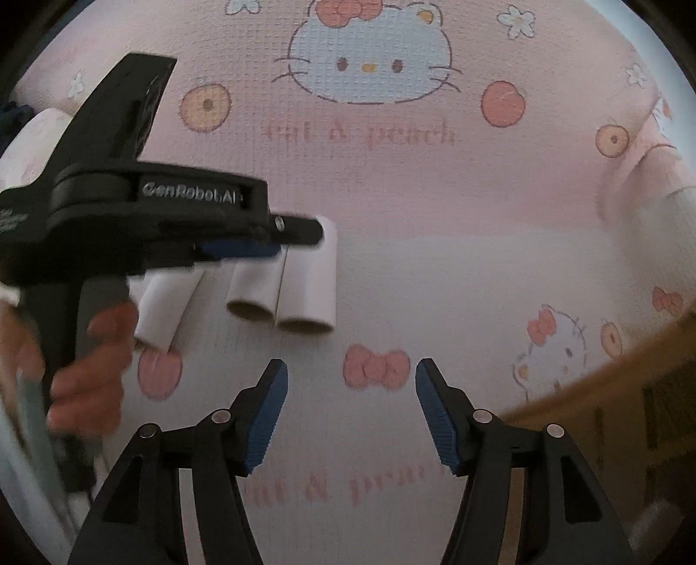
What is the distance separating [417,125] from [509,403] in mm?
303

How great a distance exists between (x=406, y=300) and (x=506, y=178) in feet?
0.720

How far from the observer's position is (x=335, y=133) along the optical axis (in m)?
0.268

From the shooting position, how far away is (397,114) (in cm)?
25.5

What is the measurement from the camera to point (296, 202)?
1.052 feet

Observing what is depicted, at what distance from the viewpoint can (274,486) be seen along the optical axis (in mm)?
166

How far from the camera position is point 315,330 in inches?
9.27

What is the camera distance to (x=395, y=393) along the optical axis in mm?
195

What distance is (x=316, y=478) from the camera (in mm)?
167

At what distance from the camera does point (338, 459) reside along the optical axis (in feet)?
0.570

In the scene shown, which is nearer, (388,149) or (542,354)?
(542,354)

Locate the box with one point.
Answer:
(609, 391)

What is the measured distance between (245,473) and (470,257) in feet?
0.838

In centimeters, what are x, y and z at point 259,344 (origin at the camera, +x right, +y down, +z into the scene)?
(-8.0, 4.8, 23.1)

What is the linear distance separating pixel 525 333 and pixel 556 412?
0.255 ft

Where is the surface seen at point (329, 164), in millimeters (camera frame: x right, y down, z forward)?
(-22, -152, 294)

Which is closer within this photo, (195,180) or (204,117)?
(195,180)

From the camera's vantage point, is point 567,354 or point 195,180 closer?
point 195,180
